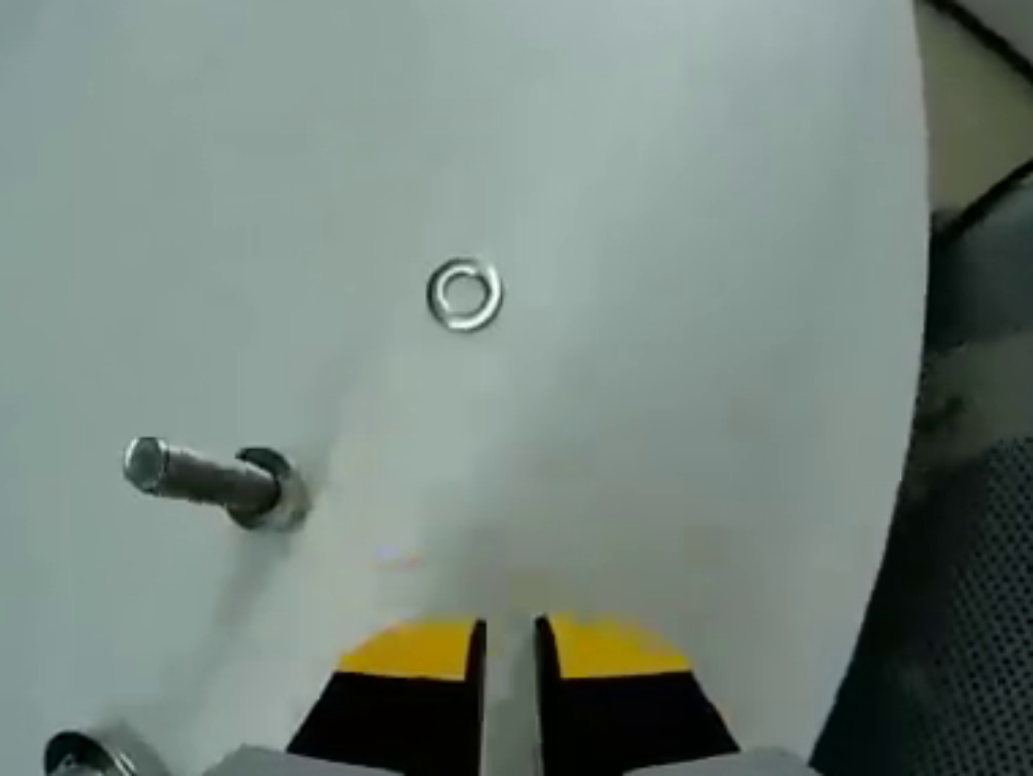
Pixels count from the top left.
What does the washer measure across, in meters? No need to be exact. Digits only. 0.02
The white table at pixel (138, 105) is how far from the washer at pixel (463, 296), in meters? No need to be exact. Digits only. 0.15
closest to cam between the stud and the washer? stud
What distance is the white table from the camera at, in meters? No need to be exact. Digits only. 0.17
